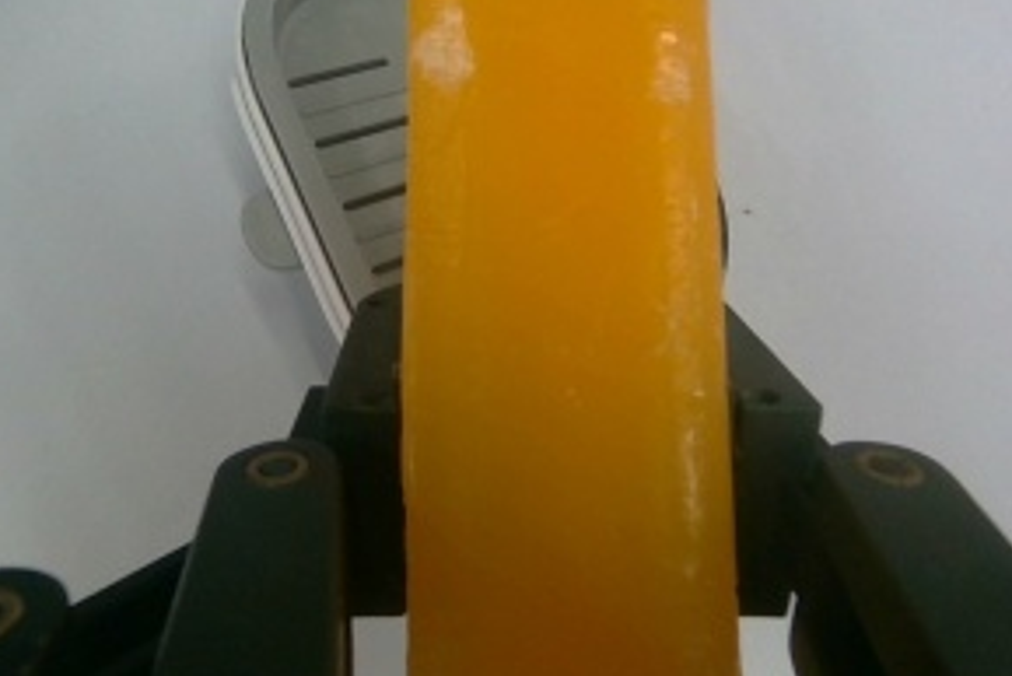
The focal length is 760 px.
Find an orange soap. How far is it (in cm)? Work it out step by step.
Position in the image: (562, 369)
Edge pixels: (407, 305), (718, 297)
Span in pixels = sqrt((718 - 407)**2 + (305 - 297)**2) = 311 px
True span ~ 2.9 cm
Depth = focal length * true span / span in pixels = 760 * 2.9 / 311 = 7.1 cm
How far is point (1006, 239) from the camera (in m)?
0.221
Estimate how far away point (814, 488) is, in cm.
7.3
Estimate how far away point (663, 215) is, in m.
0.070
